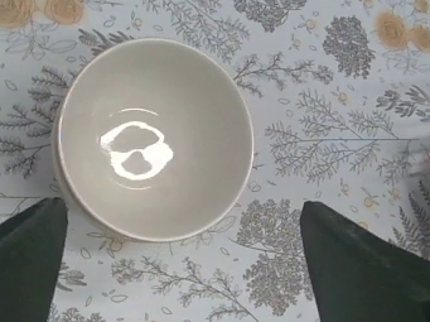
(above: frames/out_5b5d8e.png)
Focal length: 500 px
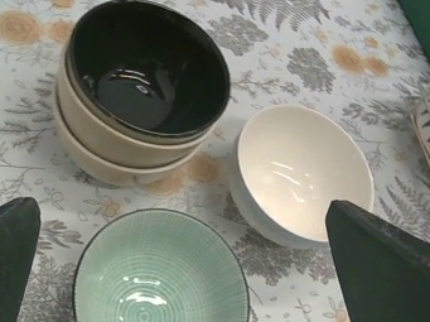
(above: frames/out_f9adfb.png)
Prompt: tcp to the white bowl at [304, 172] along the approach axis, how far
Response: Looks like 176 mm.

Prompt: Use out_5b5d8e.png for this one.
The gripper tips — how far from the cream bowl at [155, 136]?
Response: Around 198 mm, I'd say.

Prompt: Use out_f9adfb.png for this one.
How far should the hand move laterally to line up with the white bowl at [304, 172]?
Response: It's 101 mm right.

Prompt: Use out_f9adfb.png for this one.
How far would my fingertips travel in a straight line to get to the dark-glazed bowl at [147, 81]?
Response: It measures 233 mm.

